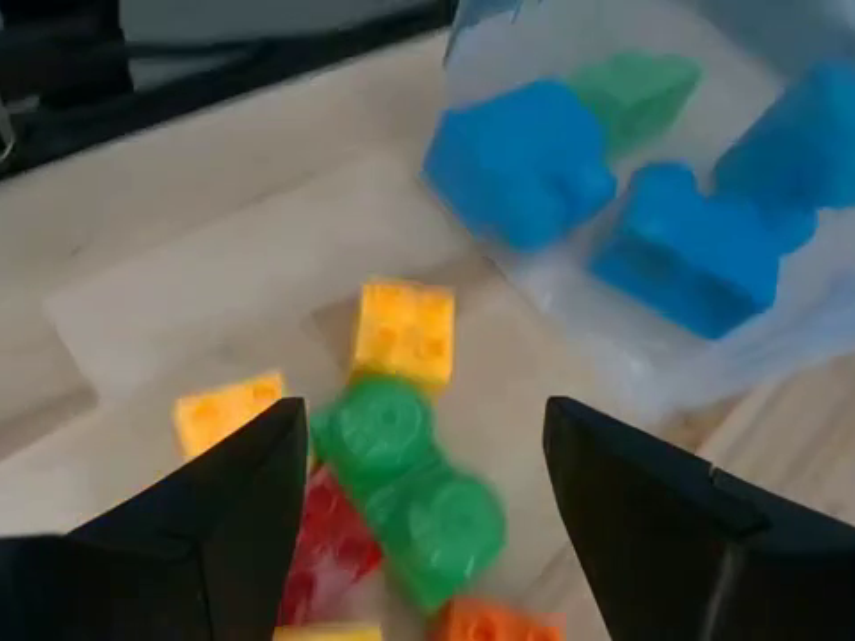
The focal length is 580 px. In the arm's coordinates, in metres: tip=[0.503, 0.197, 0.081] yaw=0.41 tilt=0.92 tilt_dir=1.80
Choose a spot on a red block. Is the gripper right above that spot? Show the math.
Red block: at (337, 558)
Where the gripper would land: (367, 493)
Offset right in the image ≈ -0.007 m
Offset up in the image ≈ -0.017 m
Image right, in the arm's axes = (cos(yaw), sin(yaw)) = (cos(0.41), sin(0.41)) = (0.917, 0.399)
Image up, in the arm's axes = (-sin(yaw), cos(yaw)) = (-0.399, 0.917)
Move = offset right × image right + offset up × image up = -0.007 × (0.917, 0.399) + (-0.017) × (-0.399, 0.917) = (0.000, -0.018) m
Target = tip + move = (0.503, 0.197) + (0.000, -0.018) = (0.503, 0.179) m
Length of the move = √(0.000² + (-0.018)²) = 0.018 m
Lined up (within 0.02 m)? 0.018 < 0.02, so yes
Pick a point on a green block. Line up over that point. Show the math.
Green block: at (428, 506)
Where the gripper would land: (367, 493)
Offset right in the image ≈ 0.015 m
Offset up in the image ≈ -0.004 m
Image right, in the arm's axes = (cos(yaw), sin(yaw)) = (cos(0.41), sin(0.41)) = (0.917, 0.399)
Image up, in the arm's axes = (-sin(yaw), cos(yaw)) = (-0.399, 0.917)
Move = offset right × image right + offset up × image up = 0.015 × (0.917, 0.399) + (-0.004) × (-0.399, 0.917) = (0.015, 0.002) m
Target = tip + move = (0.503, 0.197) + (0.015, 0.002) = (0.518, 0.199) m
Length of the move = √(0.015² + 0.002²) = 0.015 m
Already lined up (within 0.02 m)? 0.015 < 0.02, so yes
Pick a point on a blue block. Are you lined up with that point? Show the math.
Blue block: at (515, 168)
Where the gripper would land: (367, 493)
Offset right in the image ≈ 0.053 m
Offset up in the image ≈ 0.123 m
Image right, in the arm's axes = (cos(yaw), sin(yaw)) = (cos(0.41), sin(0.41)) = (0.917, 0.399)
Image up, in the arm's axes = (-sin(yaw), cos(yaw)) = (-0.399, 0.917)
Move = offset right × image right + offset up × image up = 0.053 × (0.917, 0.399) + 0.123 × (-0.399, 0.917) = (0.000, 0.134) m
Target = tip + move = (0.503, 0.197) + (0.000, 0.134) = (0.503, 0.331) m
Length of the move = √(0.000² + 0.134²) = 0.134 m
Lined up (within 0.02 m)? 0.134 ≥ 0.02, so no
